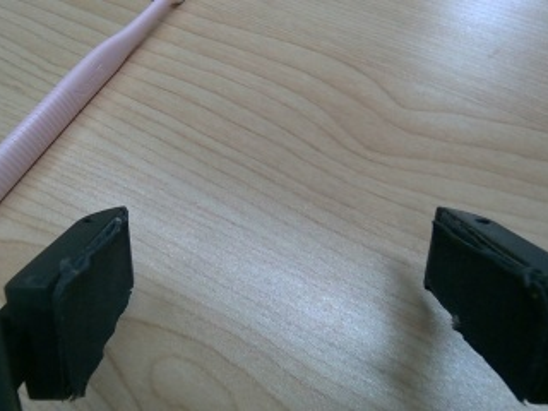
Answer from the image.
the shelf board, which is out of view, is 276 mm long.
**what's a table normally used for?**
it's used for putting things on or working at.

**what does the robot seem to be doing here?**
it looks like it's hovering over a table, maybe to pick up the pink ribbed stick-like thing.

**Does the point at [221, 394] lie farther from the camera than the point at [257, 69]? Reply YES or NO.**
NO

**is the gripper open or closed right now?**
it's open, with a wide gap between the two black fingers.

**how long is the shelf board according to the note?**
276 mm

